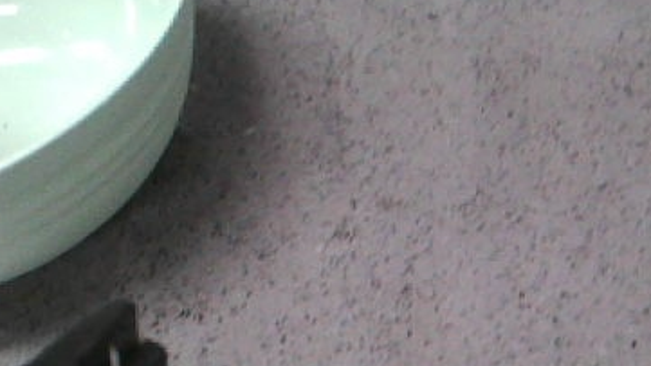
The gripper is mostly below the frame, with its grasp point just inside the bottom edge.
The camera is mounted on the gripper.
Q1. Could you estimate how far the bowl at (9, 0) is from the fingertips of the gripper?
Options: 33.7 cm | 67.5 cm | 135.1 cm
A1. 33.7 cm

